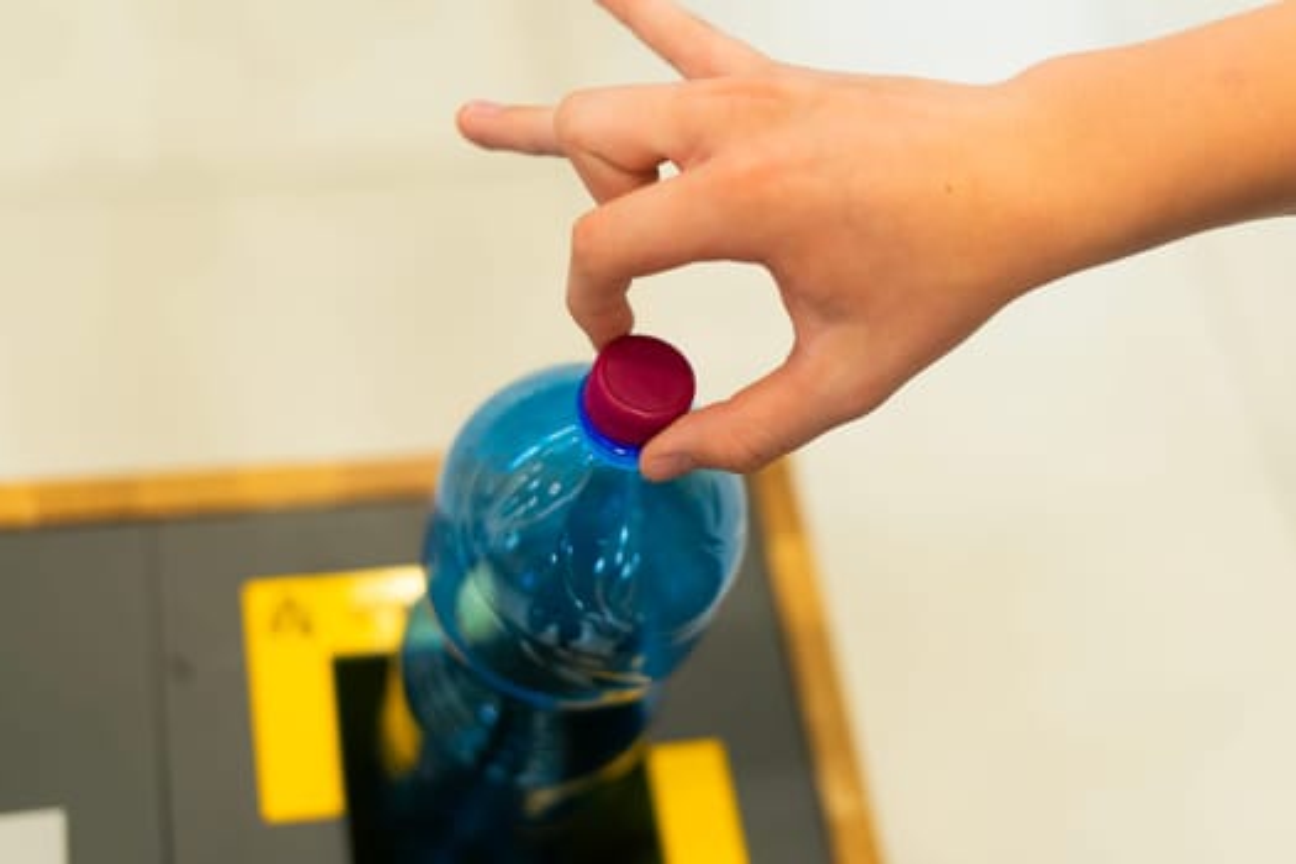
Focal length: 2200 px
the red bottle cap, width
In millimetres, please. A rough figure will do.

29 millimeters

